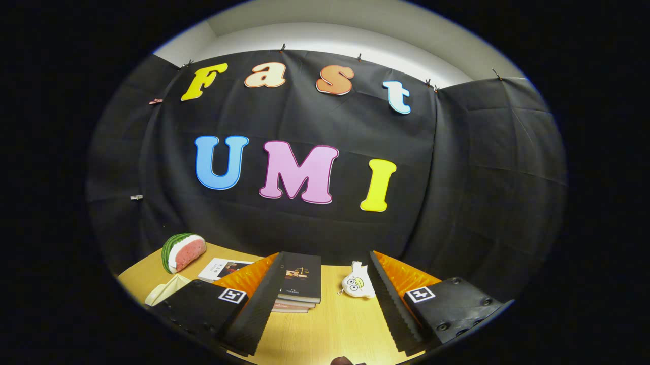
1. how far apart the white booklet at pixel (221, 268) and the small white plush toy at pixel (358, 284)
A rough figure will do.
~51 cm
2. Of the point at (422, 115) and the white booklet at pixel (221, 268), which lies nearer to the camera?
the white booklet at pixel (221, 268)
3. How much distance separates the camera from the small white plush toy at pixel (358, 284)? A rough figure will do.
~49 cm
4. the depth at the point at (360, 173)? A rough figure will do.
~81 cm
